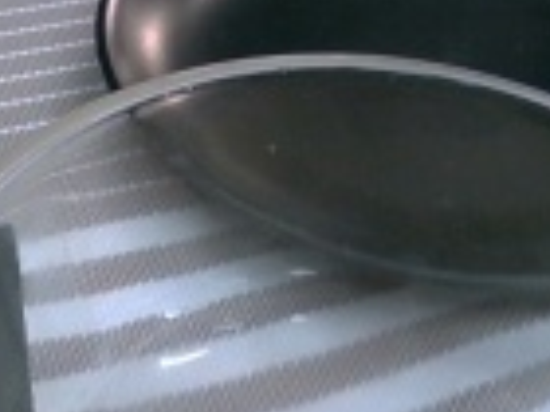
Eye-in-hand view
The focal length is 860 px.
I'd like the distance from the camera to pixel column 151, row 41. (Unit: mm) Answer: From the lens, pixel column 151, row 41 is about 269 mm away.
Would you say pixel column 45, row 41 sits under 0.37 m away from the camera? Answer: Yep.
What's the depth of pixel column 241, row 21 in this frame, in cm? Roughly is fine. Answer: The range from the camera to pixel column 241, row 21 is 29 cm.
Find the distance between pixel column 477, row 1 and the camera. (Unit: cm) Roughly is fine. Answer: Pixel column 477, row 1 is at a depth of 31 cm.
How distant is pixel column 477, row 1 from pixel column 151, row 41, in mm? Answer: Measured in 3D, the distance from pixel column 151, row 41 to pixel column 477, row 1 is 121 mm.
